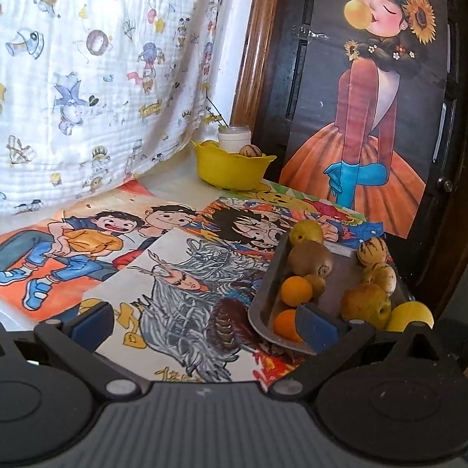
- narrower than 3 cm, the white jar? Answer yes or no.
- No
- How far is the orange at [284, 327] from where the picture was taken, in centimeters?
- 22.1 cm
